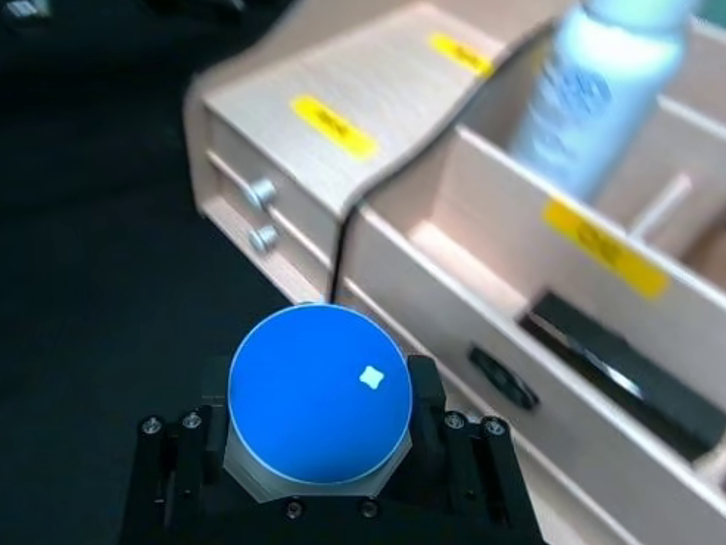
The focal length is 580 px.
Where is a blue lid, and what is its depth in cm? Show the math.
Position in the image: (320, 391)
Endpoints: (228, 394), (411, 394)
Apparent size = 411 - 228 = 183 px
Real size ~ 4.6 cm
Distance = focal length * real size / apparent size = 580 * 4.6 / 183 = 14.6 cm
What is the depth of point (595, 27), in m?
0.202
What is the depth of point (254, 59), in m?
0.304
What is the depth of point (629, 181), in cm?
26.3
